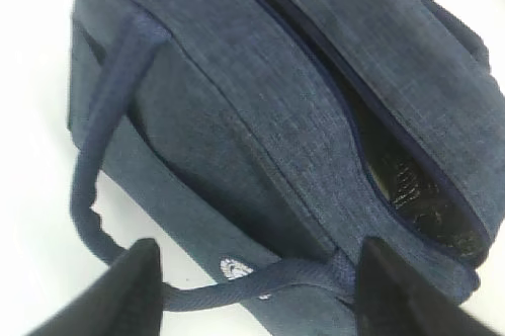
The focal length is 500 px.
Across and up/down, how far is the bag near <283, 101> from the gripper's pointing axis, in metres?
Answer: It's 0.009 m right and 0.025 m up.
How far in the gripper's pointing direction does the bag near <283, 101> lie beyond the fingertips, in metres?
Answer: The bag near <283, 101> is 0.074 m ahead.
